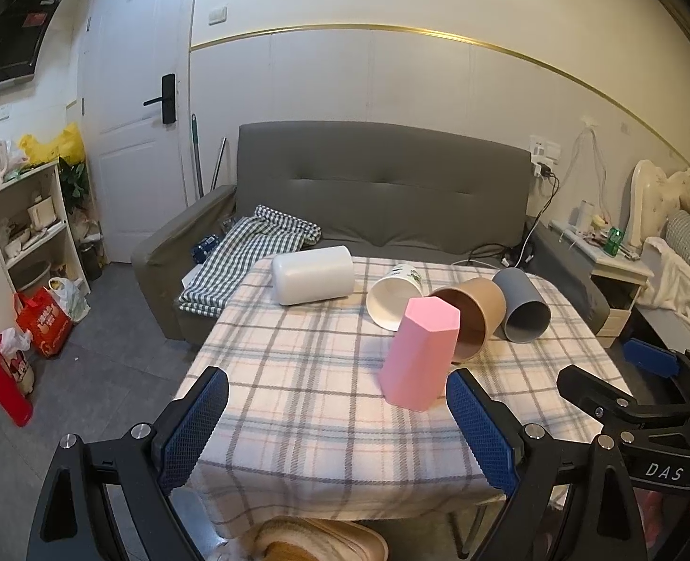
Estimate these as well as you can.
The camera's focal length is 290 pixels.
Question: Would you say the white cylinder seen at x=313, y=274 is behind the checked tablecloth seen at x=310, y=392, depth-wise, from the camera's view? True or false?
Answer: true

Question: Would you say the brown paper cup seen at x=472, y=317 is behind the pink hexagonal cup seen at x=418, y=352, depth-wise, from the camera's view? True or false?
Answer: true

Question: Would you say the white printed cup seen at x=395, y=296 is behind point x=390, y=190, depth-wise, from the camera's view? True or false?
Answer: false

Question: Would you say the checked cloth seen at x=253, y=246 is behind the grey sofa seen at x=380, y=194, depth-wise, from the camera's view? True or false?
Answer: false

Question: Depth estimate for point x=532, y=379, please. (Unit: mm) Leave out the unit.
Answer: 284

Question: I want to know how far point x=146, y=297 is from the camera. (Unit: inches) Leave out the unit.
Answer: 28.7

